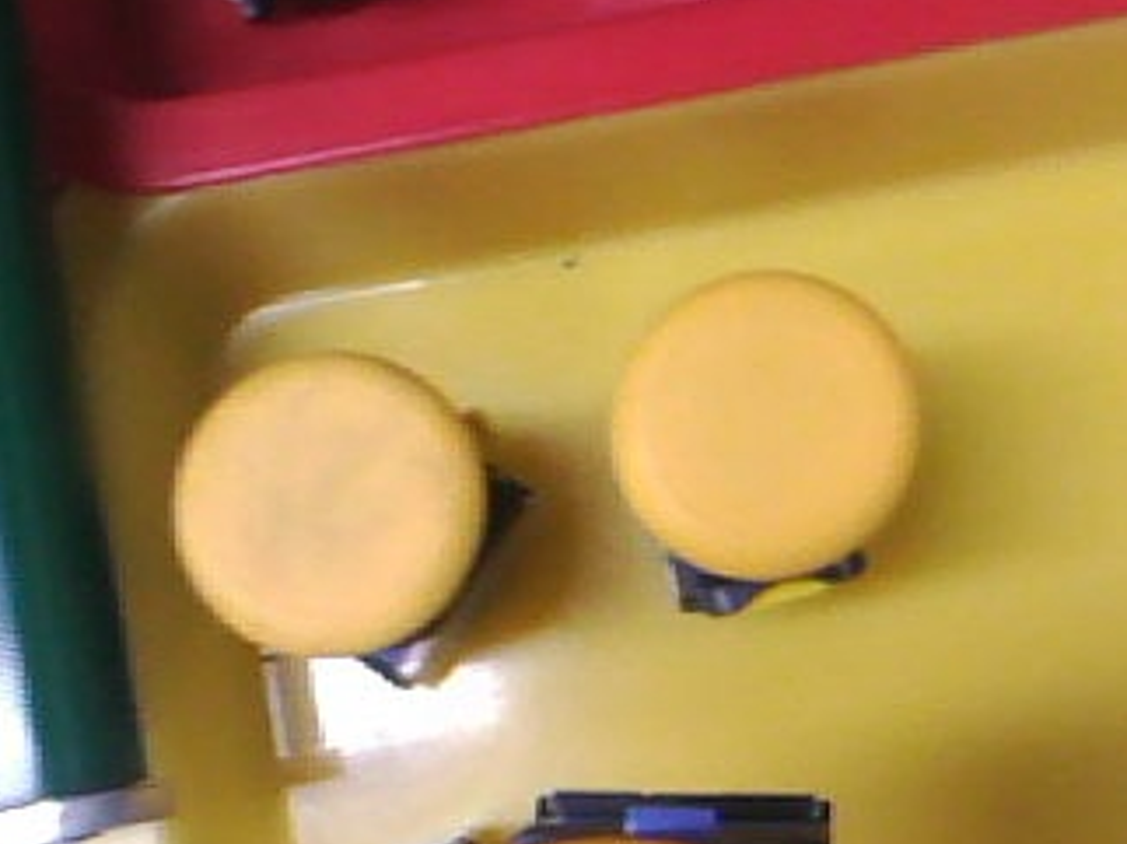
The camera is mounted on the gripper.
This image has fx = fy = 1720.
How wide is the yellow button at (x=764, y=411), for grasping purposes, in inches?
1.5in wide.
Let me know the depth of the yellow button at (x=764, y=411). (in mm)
Its depth is about 212mm.
